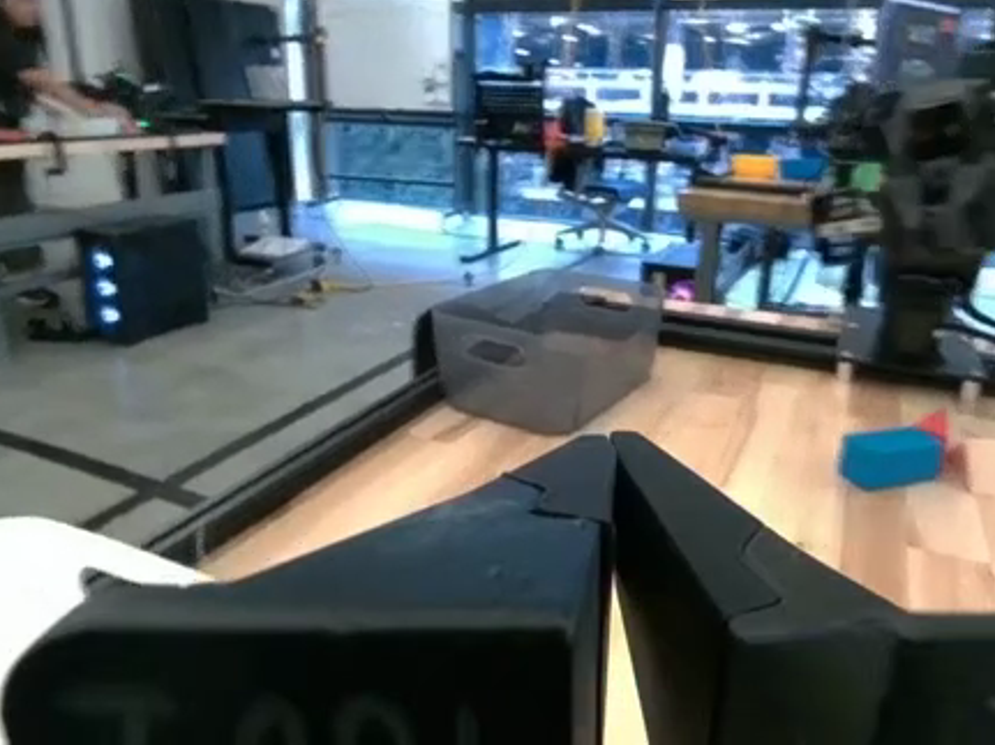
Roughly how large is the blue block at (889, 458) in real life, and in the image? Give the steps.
Actual size ≈ 7.4 cm
Endpoints: (839, 465), (942, 452)
Size in the image = √((942 - 839)² + (465 - 452)²) = 104 px
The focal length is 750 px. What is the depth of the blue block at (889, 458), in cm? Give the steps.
Distance from the camera = focal length · actual size / size in the image = 750 · 7.4 / 104 = 53.4 cm
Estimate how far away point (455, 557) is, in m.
0.06
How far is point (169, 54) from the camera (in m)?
4.04
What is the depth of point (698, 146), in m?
4.35
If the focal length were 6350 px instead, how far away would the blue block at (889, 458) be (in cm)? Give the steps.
Distance from the camera = focal length · actual size / size in the image = 6350 · 7.4 / 104 = 451.8 cm
